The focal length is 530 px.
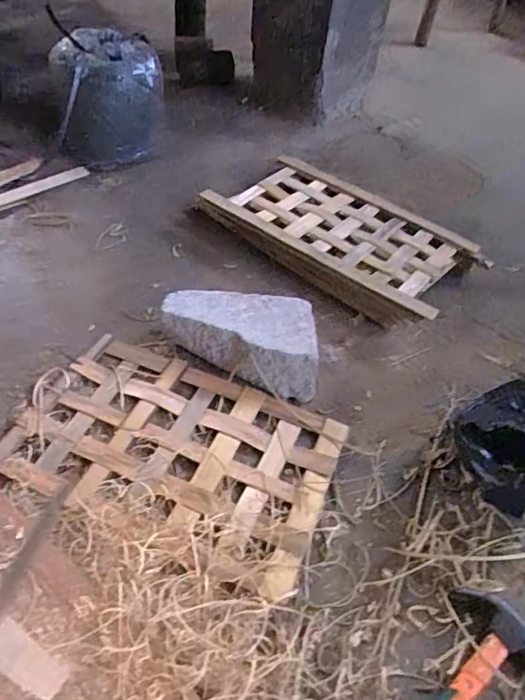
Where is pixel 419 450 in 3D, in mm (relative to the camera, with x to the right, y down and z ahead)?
(189, 120, 634)

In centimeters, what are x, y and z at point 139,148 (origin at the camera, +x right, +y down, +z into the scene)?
(-23.0, -37.8, 99.2)

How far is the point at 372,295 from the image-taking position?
2.497 feet

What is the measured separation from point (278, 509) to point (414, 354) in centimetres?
31.2

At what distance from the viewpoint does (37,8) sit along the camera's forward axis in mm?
1292

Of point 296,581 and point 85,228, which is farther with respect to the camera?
point 85,228

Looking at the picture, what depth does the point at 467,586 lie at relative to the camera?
518 mm

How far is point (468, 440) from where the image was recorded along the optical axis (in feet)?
1.860

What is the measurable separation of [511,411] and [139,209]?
66.2cm

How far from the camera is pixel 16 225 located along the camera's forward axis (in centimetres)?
85.4

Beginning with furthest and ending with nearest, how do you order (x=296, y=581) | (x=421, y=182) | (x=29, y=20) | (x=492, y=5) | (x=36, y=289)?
(x=492, y=5) > (x=29, y=20) > (x=421, y=182) > (x=36, y=289) > (x=296, y=581)

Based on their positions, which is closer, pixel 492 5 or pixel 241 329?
pixel 241 329

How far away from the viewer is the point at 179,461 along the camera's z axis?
23.29 inches

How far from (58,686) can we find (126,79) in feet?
2.915

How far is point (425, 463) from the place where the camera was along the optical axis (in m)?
0.622

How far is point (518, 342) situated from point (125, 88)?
771 mm

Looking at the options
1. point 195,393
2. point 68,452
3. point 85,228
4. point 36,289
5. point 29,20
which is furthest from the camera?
point 29,20

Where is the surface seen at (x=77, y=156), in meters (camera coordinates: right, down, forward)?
(-0.339, -0.353, 0.966)

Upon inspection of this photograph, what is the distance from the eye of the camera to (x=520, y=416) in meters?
0.570

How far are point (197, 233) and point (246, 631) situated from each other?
0.605 meters

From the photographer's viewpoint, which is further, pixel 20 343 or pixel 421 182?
pixel 421 182

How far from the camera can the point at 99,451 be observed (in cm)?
59.2

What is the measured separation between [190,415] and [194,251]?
1.061ft
